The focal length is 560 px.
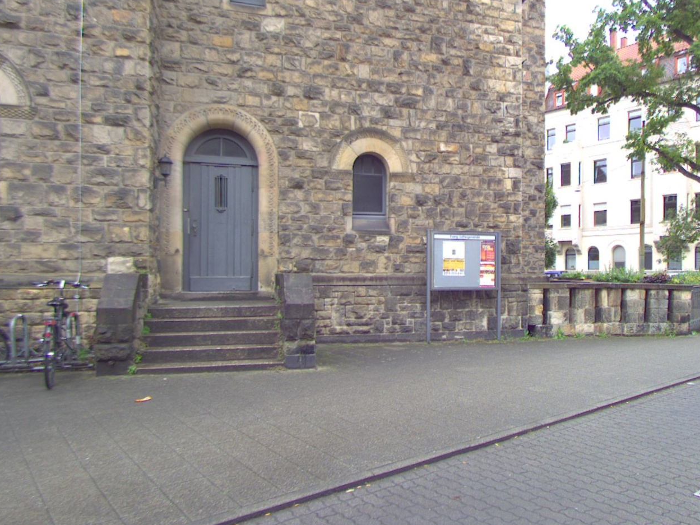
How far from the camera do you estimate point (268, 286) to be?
32.3 ft

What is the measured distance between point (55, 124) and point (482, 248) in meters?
6.95

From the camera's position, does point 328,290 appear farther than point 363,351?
Yes

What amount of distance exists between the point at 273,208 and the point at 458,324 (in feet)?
12.9

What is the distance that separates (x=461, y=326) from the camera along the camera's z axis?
406 inches

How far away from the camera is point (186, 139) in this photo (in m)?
9.70

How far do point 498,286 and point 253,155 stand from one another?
4984 mm

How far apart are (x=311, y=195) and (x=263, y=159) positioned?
1012mm

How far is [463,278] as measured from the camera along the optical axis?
10102 mm

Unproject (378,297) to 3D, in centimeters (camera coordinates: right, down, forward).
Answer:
(53, 61, 1005)

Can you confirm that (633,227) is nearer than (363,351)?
No

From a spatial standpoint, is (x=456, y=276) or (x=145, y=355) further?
(x=456, y=276)

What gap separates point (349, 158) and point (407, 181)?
1151 millimetres

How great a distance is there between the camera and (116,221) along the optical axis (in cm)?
843

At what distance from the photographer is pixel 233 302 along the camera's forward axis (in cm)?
943

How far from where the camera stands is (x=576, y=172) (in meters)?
46.8

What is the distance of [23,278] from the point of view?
8.12m

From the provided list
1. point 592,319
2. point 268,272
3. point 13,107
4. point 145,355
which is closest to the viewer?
point 145,355

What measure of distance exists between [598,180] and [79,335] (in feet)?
152

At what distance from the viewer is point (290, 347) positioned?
7.58 m

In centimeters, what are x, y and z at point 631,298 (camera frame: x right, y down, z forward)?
(587, 71, 1098)

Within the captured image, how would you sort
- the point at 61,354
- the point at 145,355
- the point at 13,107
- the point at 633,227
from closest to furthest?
the point at 61,354 < the point at 145,355 < the point at 13,107 < the point at 633,227

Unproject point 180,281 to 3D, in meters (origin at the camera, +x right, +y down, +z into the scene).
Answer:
(-2.77, 0.31, 9.66)
